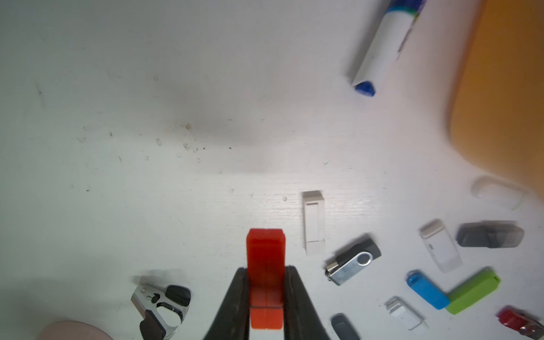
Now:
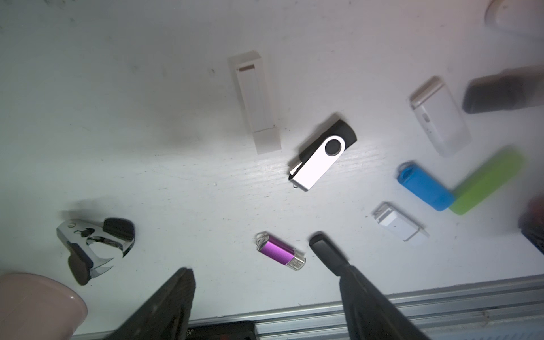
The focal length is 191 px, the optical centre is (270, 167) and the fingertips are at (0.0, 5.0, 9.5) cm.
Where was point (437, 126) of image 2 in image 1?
[439, 253]
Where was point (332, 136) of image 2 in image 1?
[364, 251]
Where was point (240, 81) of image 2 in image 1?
[306, 210]
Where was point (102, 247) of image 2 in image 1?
[166, 313]
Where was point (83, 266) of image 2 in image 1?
[159, 334]
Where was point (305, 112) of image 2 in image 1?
[345, 230]
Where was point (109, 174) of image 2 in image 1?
[185, 254]
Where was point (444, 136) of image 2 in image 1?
[444, 259]
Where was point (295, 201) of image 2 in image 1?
[326, 288]
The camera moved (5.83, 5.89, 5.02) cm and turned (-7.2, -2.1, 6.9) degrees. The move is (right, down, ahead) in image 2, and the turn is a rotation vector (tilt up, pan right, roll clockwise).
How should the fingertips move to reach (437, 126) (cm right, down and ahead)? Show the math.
Same point in image 1: (439, 253)
Lens distortion: small, but non-square pixels can throw off triangulation
Depth by eye: about 13.0 cm
Right of the camera: about 11.5 cm
Down from the camera: about -2.6 cm
From the fingertips = (right, down, depth) - fingertips = (11.5, -2.6, 13.0) - (0.0, 5.0, 9.5) = (11.5, -7.6, 3.5) cm
If I closed now, would that point be between the fingertips? no
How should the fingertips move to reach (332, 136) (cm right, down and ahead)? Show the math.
Same point in image 1: (364, 251)
Lens distortion: small, but non-square pixels can throw off triangulation
Depth by eye: about 12.9 cm
Right of the camera = (x - centre x) * depth / focal length = (332 - 270) * 12.9 / 191 = 4.2 cm
Down from the camera = (y - centre y) * depth / focal length = (136 - 167) * 12.9 / 191 = -2.1 cm
From the fingertips = (right, down, depth) - fingertips = (4.2, -2.1, 12.9) - (0.0, 5.0, 9.5) = (4.2, -7.1, 3.4) cm
If I closed now, would that point be between the fingertips? no
